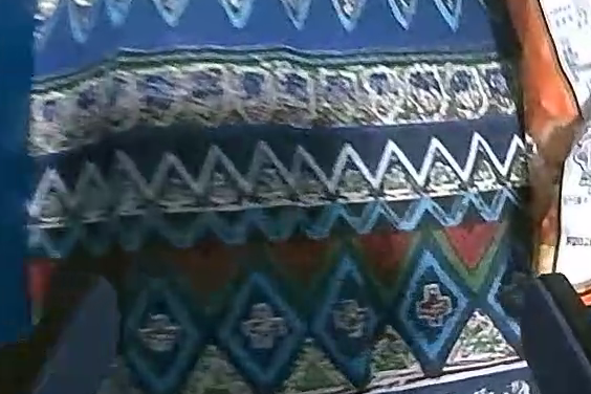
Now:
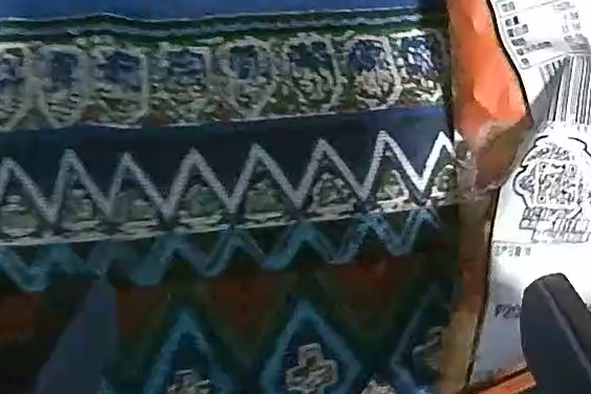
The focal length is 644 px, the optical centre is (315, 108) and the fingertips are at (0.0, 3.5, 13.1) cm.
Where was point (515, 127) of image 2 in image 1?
[570, 124]
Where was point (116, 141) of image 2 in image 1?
[294, 136]
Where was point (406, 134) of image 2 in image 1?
[491, 136]
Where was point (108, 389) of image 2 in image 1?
[293, 315]
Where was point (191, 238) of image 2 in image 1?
[348, 206]
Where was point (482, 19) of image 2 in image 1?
[546, 50]
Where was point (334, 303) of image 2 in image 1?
[448, 254]
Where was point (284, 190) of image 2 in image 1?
[410, 173]
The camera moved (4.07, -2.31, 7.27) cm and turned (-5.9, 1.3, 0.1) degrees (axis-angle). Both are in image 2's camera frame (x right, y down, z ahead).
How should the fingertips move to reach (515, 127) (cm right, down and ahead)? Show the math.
In image 1: (570, 124)
Lens distortion: noticeable, but triangulation still works here
With the camera's turn undone = (570, 124) rotated by (5.9, -1.3, -0.1) degrees = (554, 57)
Shift in y = 57 − 127 = -70 px
Pixels from centre = 57 − 108 = -51 px
Depth = (focal length × move down − pixels from centre × move ahead) ÷ shift = (644 × (-2.31) − (-51) × 7.27) ÷ (-70) = (-1487.64 − (-370.77)) ÷ (-70) = -1116.87 ÷ (-70) = 16.0 cm
Right of the camera = (x − centre x) × depth ÷ focal length = (515 − 315) × 16.0 ÷ 644 = 5.0 cm
Down from the camera = (y − centre y) × depth ÷ focal length = (127 − 108) × 16.0 ÷ 644 = 0.5 cm
Offset = (right, down, depth) − fingertips = (5.0, 0.5, 16.0) − (0.0, 3.5, 13.1) = (5.0, -3.0, 2.9) cm
Between the fingers? no
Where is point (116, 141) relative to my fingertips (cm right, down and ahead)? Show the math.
In image 1: (294, 136)
Lens distortion: small
With the camera's turn undone = (294, 136) rotated by (5.9, -1.3, -0.1) degrees = (279, 70)
Shift in x = 279 − 116 = 163 px
Pixels from centre = 279 − 315 = -36 px
Depth = (focal length × move right − pixels from centre × move ahead) ÷ shift = (644 × 4.07 − (-36) × 7.27) ÷ 163 = (2621.08 − (-261.72)) ÷ 163 = 2882.8 ÷ 163 = 17.7 cm
Right of the camera ≈ -5.7 cm
Down from the camera ≈ 1.0 cm
Offset = (right, down, depth) − fingertips = (-5.7, 1.0, 17.7) − (0.0, 3.5, 13.1) = (-5.7, -2.5, 4.6) cm
Between the fingers? no
